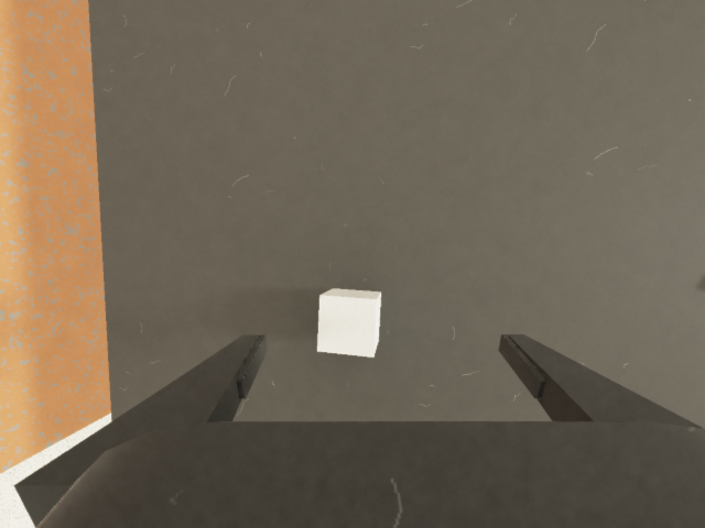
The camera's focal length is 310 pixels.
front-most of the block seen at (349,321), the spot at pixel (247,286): The block seen at (349,321).
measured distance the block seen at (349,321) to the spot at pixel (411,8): 6.5 inches.
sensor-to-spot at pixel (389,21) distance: 6.4 inches.
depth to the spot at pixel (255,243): 7.1 inches.
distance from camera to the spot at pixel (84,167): 13.6 inches.
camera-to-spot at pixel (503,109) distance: 6.1 inches.
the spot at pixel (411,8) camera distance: 6.3 inches.
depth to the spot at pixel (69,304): 12.9 inches.
